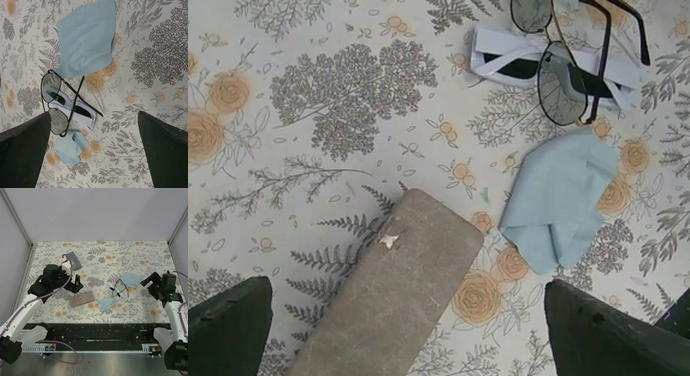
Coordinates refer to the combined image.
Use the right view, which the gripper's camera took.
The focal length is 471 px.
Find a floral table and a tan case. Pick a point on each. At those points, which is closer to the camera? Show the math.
Floral table: at (265, 118), depth: about 34.7 cm
Tan case: at (387, 310), depth: about 30.9 cm
Compare the depths: 30.9 < 34.7
Closer to the camera: tan case
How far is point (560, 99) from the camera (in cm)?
39.6
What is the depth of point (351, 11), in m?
0.371
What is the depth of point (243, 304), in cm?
12.6
